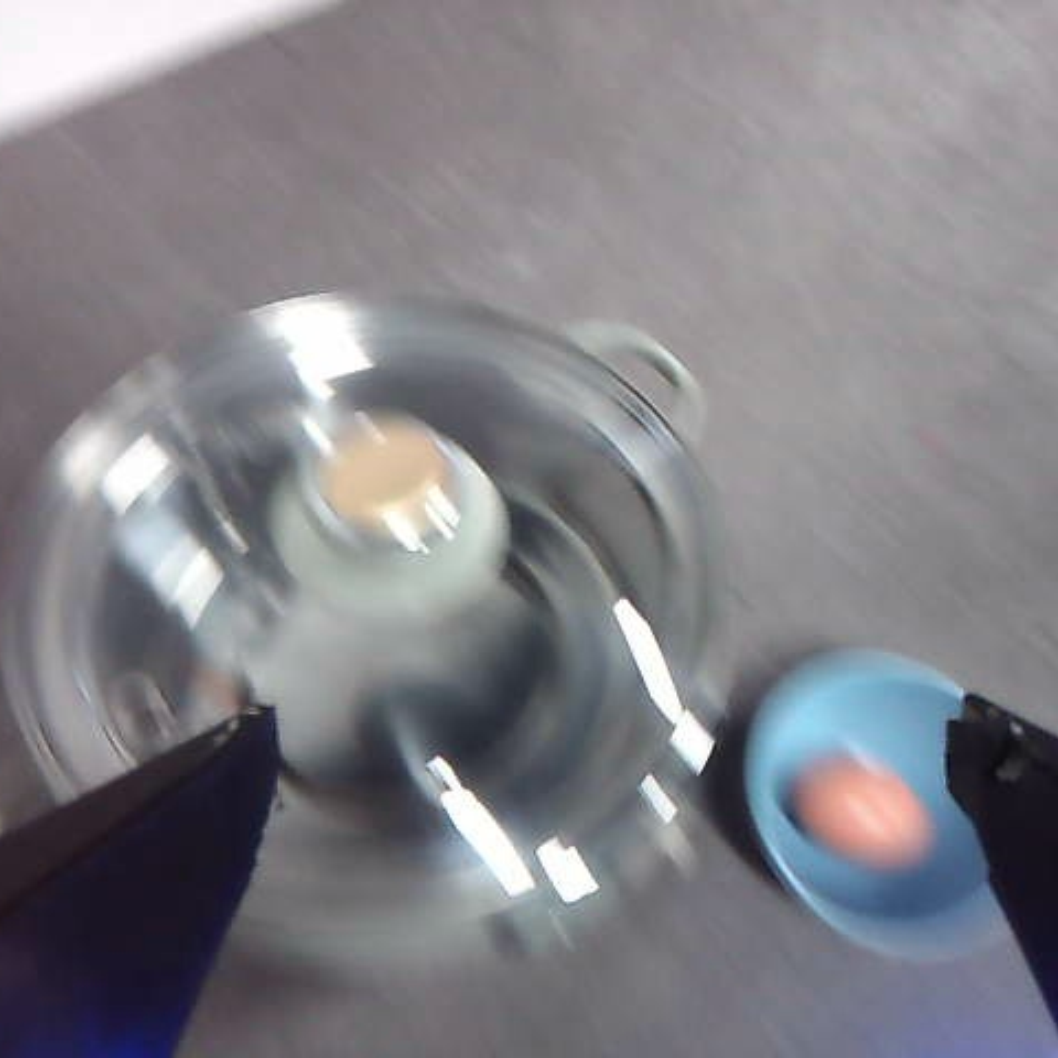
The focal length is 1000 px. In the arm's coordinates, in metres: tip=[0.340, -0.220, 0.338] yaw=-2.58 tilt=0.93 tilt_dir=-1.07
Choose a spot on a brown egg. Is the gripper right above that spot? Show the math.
Brown egg: pixel (858, 810)
Going straight down, the gripper lands at: (552, 1034)
Offset right in the image ≈ 0.123 m
Offset up in the image ≈ 0.079 m
Image right, in the arm's axes = (cos(yaw), sin(yaw)) = (cos(-2.58), sin(-2.58)) = (-0.846, -0.533)
Image up, in the arm's axes = (-sin(yaw), cos(yaw)) = (0.533, -0.846)
Move = offset right * image right + offset up * image up = 0.123 * (-0.846, -0.533) + 0.079 * (0.533, -0.846) = (-0.062, -0.132) m
New position = tip + move = (0.340, -0.220) + (-0.062, -0.132) = (0.278, -0.352) m
Distance to move = sqrt((-0.062)^2 + (-0.132)^2) = 0.146 m
Lined up (within 0.02 m)? 0.146 >= 0.02, so no
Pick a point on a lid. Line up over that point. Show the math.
Lid: pixel (408, 527)
Going straight down, the gripper lands at: (552, 1034)
Offset right in the image ≈ -0.053 m
Offset up in the image ≈ 0.117 m
Image right, in the arm's axes = (cos(yaw), sin(yaw)) = (cos(-2.58), sin(-2.58)) = (-0.846, -0.533)
Image up, in the arm's axes = (-sin(yaw), cos(yaw)) = (0.533, -0.846)
Move = offset right * image right + offset up * image up = -0.053 * (-0.846, -0.533) + 0.117 * (0.533, -0.846) = (0.107, -0.071) m
New position = tip + move = (0.340, -0.220) + (0.107, -0.071) = (0.447, -0.291) m
Distance to move = sqrt(0.107^2 + (-0.071)^2) = 0.128 m
Lined up to begin with (within 0.02 m)? 0.128 >= 0.02, so no
